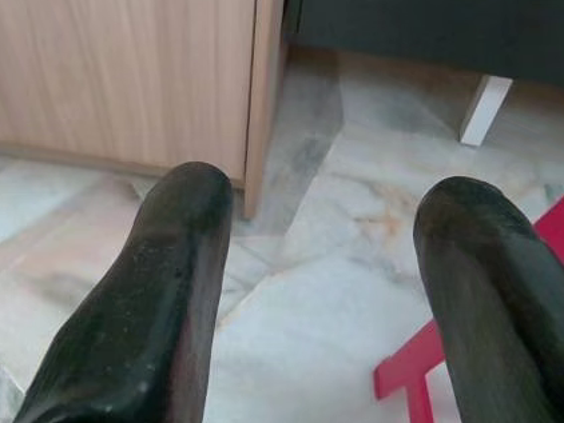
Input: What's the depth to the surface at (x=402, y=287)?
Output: 79.0 centimetres.
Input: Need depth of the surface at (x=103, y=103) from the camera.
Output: 69.1 centimetres.
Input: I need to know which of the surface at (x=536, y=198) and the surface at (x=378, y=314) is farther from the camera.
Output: The surface at (x=536, y=198).
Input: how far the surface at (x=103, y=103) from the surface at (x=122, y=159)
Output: 10.2 centimetres.
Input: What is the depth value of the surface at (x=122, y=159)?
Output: 77.1 centimetres.
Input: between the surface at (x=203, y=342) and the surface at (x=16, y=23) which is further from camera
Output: The surface at (x=16, y=23).
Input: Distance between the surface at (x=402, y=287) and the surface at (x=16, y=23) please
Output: 60.0 centimetres.
